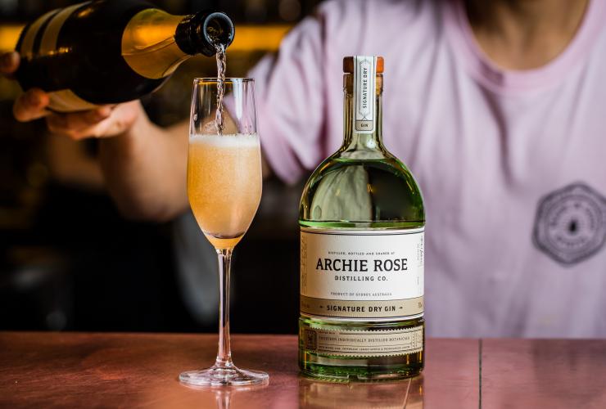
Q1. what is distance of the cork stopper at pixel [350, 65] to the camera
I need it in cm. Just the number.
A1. 97.9

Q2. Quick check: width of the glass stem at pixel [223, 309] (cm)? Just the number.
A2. 0.7

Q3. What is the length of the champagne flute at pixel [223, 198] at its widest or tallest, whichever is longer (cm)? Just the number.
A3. 22.6

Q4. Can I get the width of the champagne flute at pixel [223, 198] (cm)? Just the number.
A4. 5.1

